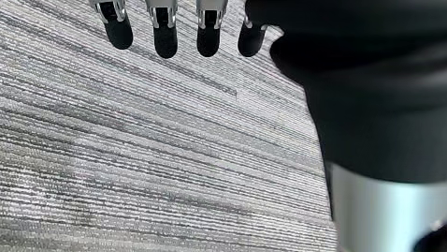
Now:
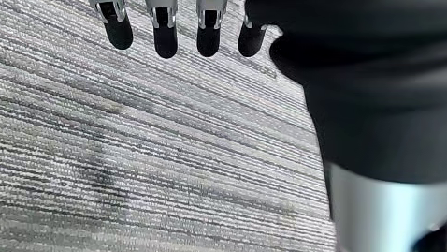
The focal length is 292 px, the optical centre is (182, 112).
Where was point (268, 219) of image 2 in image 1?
[229, 219]
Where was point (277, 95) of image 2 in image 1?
[237, 110]
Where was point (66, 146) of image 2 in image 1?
[50, 164]
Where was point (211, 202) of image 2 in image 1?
[178, 207]
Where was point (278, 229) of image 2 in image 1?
[237, 228]
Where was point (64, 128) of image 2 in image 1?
[47, 148]
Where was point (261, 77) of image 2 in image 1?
[223, 95]
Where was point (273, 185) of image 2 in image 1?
[233, 189]
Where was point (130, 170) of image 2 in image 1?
[106, 181]
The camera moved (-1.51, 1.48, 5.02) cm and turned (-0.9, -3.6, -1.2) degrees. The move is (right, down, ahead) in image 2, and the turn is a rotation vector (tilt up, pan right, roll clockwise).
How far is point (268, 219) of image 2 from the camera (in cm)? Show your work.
In image 1: (229, 219)
Lens distortion: small
Without the rotation = (229, 219) rotated by (0.9, 3.6, 1.2) degrees = (245, 216)
Parallax in x = 245 - 268 = -23 px
Pixels from centre = 245 - 182 = 63 px
Depth = (focal length × move right - pixels from centre × move ahead) / parallax = (292 × (-1.51) - 63 × 5.02) / (-23) = (-440.92 - 316.26) / (-23) = -757.18 / (-23) = 32.9 cm
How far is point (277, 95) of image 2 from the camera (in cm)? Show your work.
In image 1: (237, 110)
Lens distortion: small
Without the rotation = (237, 110) rotated by (0.9, 3.6, 1.2) degrees = (256, 107)
Parallax in x = 256 - 277 = -21 px
Pixels from centre = 256 - 182 = 74 px
Depth = (focal length × move right - pixels from centre × move ahead) / parallax = (292 × (-1.51) - 74 × 5.02) / (-21) = (-440.92 - 371.48) / (-21) = -812.4 / (-21) = 38.7 cm
